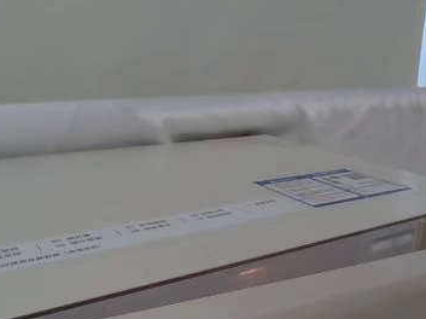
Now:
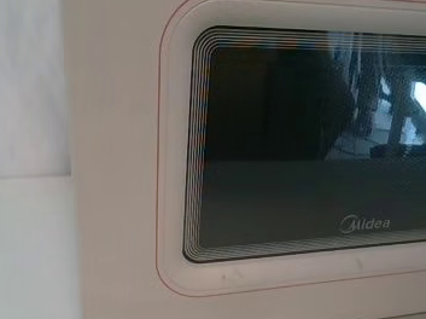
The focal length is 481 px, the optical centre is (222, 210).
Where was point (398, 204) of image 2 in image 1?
out of view
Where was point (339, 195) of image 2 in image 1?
out of view
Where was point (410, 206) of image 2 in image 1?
out of view
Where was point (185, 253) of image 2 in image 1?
out of view
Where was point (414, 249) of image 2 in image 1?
out of view
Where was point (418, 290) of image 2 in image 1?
out of view
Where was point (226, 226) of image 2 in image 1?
out of view
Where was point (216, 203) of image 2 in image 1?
out of view
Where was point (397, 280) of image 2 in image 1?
out of view
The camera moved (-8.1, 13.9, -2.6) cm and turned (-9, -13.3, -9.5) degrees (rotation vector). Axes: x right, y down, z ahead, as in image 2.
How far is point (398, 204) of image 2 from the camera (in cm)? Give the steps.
In image 1: out of view, so can't triangulate
Depth by eye ≈ 29.2 cm
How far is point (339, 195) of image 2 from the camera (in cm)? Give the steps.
In image 1: out of view, so can't triangulate
Depth by eye ≈ 27.6 cm
